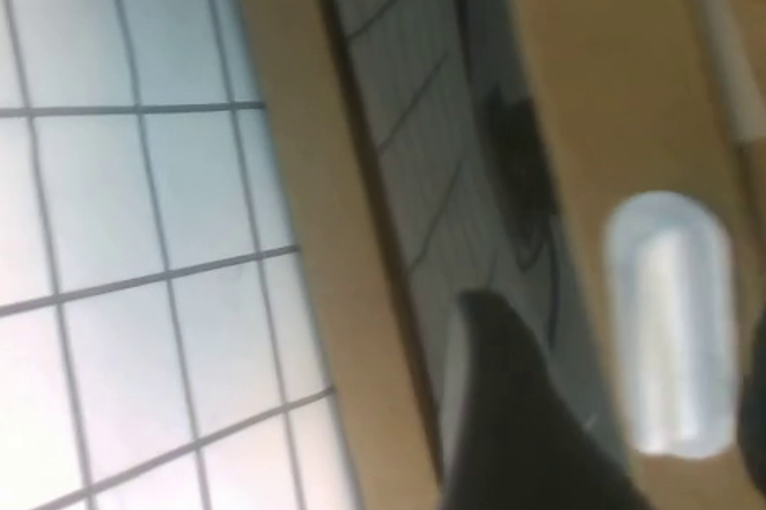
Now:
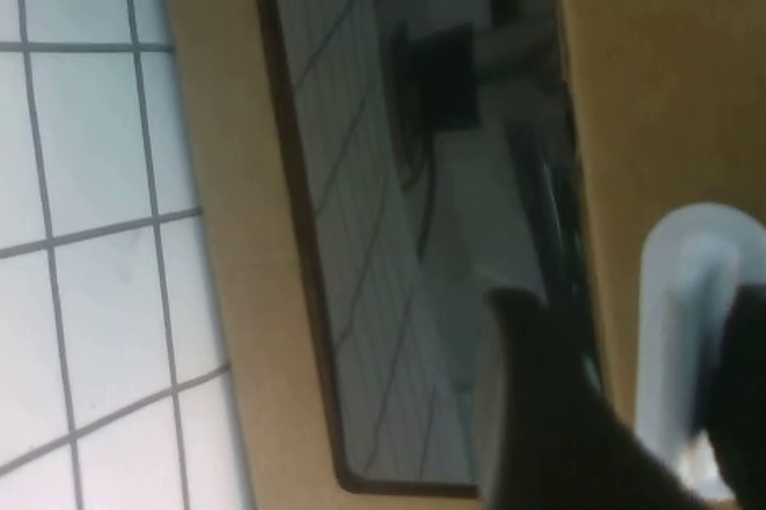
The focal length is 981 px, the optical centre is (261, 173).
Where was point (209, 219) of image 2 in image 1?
[306, 253]
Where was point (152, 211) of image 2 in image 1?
[255, 248]
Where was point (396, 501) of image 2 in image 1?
hidden
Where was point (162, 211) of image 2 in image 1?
[263, 248]
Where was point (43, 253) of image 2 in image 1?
[162, 283]
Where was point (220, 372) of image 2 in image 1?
[326, 393]
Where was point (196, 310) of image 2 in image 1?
[300, 336]
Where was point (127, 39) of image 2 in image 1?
[225, 100]
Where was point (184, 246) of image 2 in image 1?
[286, 279]
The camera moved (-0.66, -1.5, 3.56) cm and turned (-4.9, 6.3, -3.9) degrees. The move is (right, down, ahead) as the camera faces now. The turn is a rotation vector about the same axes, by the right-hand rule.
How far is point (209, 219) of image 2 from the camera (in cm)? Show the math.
Match in image 1: (306, 253)
Lens distortion: small
Corrected for the turn = (306, 253) rotated by (4.9, -6.3, 3.9) degrees = (195, 168)
Shift in y = 168 − 219 = -51 px
Pixels from centre = 168 − 173 = -5 px
Depth = (focal length × move down − pixels from centre × move ahead) ÷ shift = (981 × (-1.5) − (-5) × 3.56) ÷ (-51) = (-1471.5 − (-17.8)) ÷ (-51) = -1453.7 ÷ (-51) = 28.5 cm
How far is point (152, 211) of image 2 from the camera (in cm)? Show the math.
Match in image 1: (255, 248)
Lens distortion: small
Corrected for the turn = (255, 248) rotated by (4.9, -6.3, 3.9) degrees = (145, 160)
Shift in y = 160 − 211 = -51 px
Pixels from centre = 160 − 173 = -13 px
Depth = (focal length × move down − pixels from centre × move ahead) ÷ shift = (981 × (-1.5) − (-13) × 3.56) ÷ (-51) = (-1471.5 − (-46.28)) ÷ (-51) = -1425.22 ÷ (-51) = 27.9 cm
